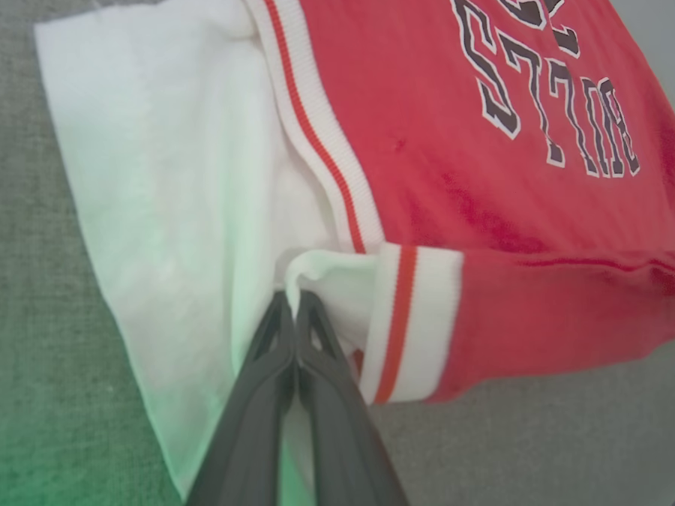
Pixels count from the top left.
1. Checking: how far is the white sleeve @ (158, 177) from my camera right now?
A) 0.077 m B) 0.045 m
A)
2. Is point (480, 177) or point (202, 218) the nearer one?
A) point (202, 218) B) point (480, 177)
A)
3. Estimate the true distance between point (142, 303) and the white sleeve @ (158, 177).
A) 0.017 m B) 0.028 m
B)
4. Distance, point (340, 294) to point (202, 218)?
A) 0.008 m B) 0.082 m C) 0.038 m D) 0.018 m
C)
